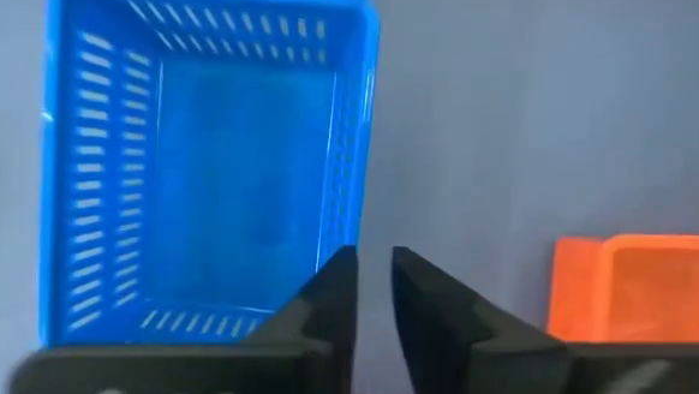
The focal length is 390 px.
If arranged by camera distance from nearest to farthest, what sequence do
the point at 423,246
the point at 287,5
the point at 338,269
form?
the point at 338,269 < the point at 287,5 < the point at 423,246

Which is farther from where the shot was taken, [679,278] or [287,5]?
[679,278]

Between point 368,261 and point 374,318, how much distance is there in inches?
1.29

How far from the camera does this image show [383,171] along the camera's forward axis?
0.675 ft

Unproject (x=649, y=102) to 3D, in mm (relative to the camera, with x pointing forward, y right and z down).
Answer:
(211, 161, -51)

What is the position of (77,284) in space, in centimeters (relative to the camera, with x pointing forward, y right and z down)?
(15.2, -10.9, 3.5)

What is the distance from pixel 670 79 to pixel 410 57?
142 millimetres

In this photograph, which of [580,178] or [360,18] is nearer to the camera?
[360,18]

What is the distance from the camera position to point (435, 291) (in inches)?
3.00

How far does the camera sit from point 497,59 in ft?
0.666

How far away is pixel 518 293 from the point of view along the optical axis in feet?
0.722

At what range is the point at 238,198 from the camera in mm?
202

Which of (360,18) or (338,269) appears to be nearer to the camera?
(338,269)

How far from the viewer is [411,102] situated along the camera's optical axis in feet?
0.664

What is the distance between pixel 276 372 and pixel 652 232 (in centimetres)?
25.7

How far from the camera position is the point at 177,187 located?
0.651ft

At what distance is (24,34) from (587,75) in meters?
0.287

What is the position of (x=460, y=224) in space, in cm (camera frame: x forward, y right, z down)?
(21.3, 6.0, 1.5)

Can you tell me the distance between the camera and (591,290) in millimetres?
183

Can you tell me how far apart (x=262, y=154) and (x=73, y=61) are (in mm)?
88

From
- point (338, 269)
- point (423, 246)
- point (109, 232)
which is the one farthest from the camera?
point (423, 246)

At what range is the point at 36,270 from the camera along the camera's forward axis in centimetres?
19.8

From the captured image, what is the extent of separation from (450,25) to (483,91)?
0.038m
